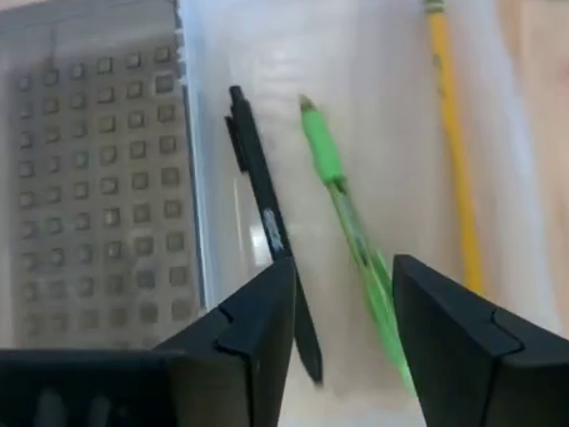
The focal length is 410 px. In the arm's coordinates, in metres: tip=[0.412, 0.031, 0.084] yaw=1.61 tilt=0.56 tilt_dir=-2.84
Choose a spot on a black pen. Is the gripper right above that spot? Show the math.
Black pen: at (269, 221)
Spot straight below the gripper: (358, 280)
Error right in the image ~ -0.039 m
Error up in the image ~ 0.027 m
Image right, in the arm's axes = (cos(yaw), sin(yaw)) = (cos(1.61), sin(1.61)) = (-0.039, 0.999)
Image up, in the arm's axes = (-sin(yaw), cos(yaw)) = (-0.999, -0.039)
Move = error right * image right + error up * image up = -0.039 * (-0.039, 0.999) + 0.027 * (-0.999, -0.039) = (-0.025, -0.040) m
Target = tip + move = (0.412, 0.031) + (-0.025, -0.040) = (0.387, -0.009) m
Distance to move = sqrt((-0.025)**2 + (-0.040)**2) = 0.047 m
Lined up (within 0.02 m)? 0.047 >= 0.02, so no
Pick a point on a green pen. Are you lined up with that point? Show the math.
Green pen: at (343, 221)
Spot straight below the gripper: (358, 280)
Error right in the image ~ -0.006 m
Error up in the image ~ 0.026 m
Image right, in the arm's axes = (cos(yaw), sin(yaw)) = (cos(1.61), sin(1.61)) = (-0.039, 0.999)
Image up, in the arm's axes = (-sin(yaw), cos(yaw)) = (-0.999, -0.039)
Move = error right * image right + error up * image up = -0.006 * (-0.039, 0.999) + 0.026 * (-0.999, -0.039) = (-0.026, -0.007) m
Target = tip + move = (0.412, 0.031) + (-0.026, -0.007) = (0.386, 0.024) m
Distance to move = sqrt((-0.026)**2 + (-0.007)**2) = 0.027 m
Lined up (within 0.02 m)? 0.027 >= 0.02, so no
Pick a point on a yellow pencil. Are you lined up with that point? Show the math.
Yellow pencil: at (449, 125)
Spot straight below the gripper: (358, 280)
Error right in the image ~ 0.044 m
Error up in the image ~ 0.069 m
Image right, in the arm's axes = (cos(yaw), sin(yaw)) = (cos(1.61), sin(1.61)) = (-0.039, 0.999)
Image up, in the arm's axes = (-sin(yaw), cos(yaw)) = (-0.999, -0.039)
Move = error right * image right + error up * image up = 0.044 * (-0.039, 0.999) + 0.069 * (-0.999, -0.039) = (-0.071, 0.041) m
Target = tip + move = (0.412, 0.031) + (-0.071, 0.041) = (0.341, 0.072) m
Distance to move = sqrt((-0.071)**2 + 0.041**2) = 0.082 m
Lined up (within 0.02 m)? 0.082 >= 0.02, so no
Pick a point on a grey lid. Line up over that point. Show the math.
Grey lid: at (81, 152)
Spot straight below the gripper: (358, 280)
Error right in the image ~ -0.146 m
Error up in the image ~ 0.067 m
Image right, in the arm's axes = (cos(yaw), sin(yaw)) = (cos(1.61), sin(1.61)) = (-0.039, 0.999)
Image up, in the arm's axes = (-sin(yaw), cos(yaw)) = (-0.999, -0.039)
Move = error right * image right + error up * image up = -0.146 * (-0.039, 0.999) + 0.067 * (-0.999, -0.039) = (-0.061, -0.148) m
Target = tip + move = (0.412, 0.031) + (-0.061, -0.148) = (0.351, -0.117) m
Distance to move = sqrt((-0.061)**2 + (-0.148)**2) = 0.160 m
Already lined up (within 0.02 m)? 0.160 >= 0.02, so no
